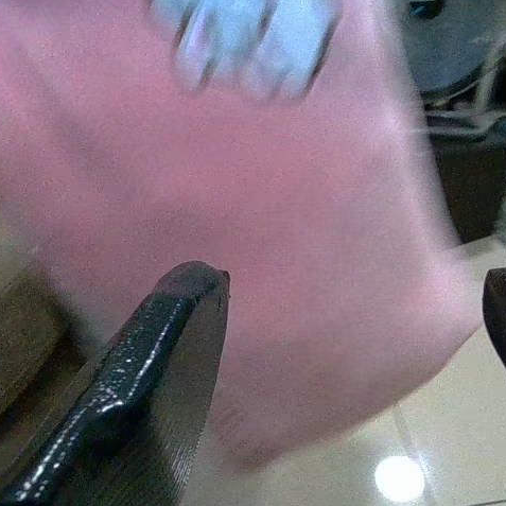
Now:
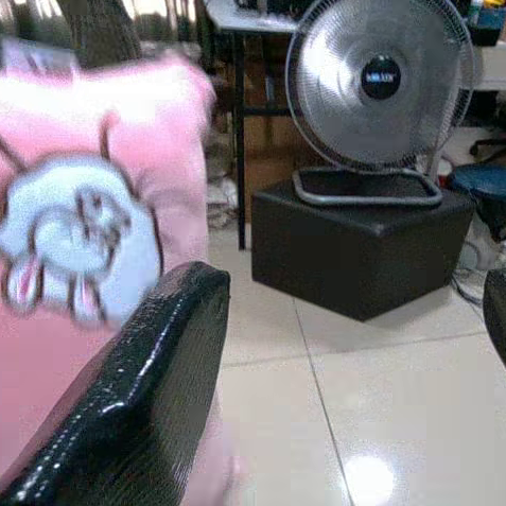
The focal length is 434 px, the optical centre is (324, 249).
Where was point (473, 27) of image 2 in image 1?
out of view
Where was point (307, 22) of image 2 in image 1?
out of view
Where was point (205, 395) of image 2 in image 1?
on the gripper
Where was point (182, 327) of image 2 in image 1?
on the gripper
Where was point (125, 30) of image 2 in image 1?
out of view
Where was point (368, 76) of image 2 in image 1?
out of view
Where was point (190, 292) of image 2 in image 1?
on the gripper
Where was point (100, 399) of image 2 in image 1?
on the gripper
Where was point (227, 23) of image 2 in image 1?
out of view
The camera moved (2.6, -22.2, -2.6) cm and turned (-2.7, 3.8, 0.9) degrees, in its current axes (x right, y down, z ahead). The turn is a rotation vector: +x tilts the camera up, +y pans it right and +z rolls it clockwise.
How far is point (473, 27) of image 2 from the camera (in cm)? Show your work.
In image 1: out of view, so can't triangulate
Depth by eye ~ 112.6 cm
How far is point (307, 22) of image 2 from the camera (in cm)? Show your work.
In image 1: out of view, so can't triangulate
Depth by eye ~ 98.0 cm
